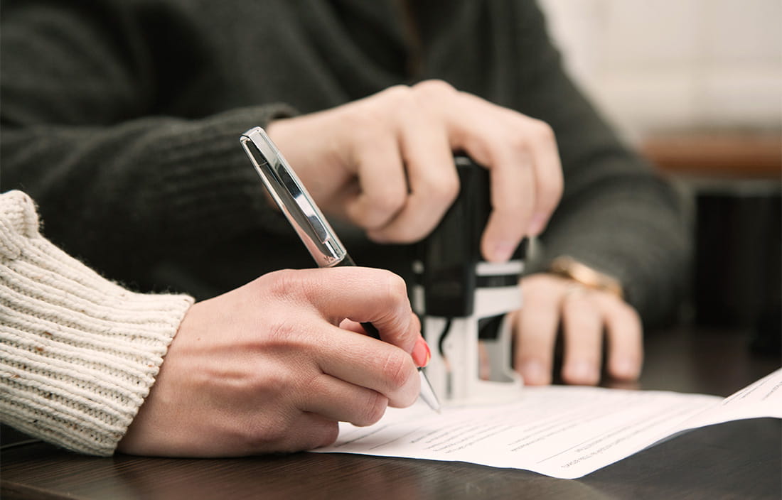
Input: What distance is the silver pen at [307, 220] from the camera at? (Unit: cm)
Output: 40.1 centimeters
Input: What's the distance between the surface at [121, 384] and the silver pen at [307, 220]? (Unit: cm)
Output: 8.5 centimeters
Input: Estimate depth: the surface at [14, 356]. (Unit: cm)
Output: 39.4 centimeters
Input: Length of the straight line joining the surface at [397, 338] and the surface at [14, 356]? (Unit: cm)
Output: 13.2 centimeters
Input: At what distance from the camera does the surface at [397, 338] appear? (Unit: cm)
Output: 41.4 centimeters
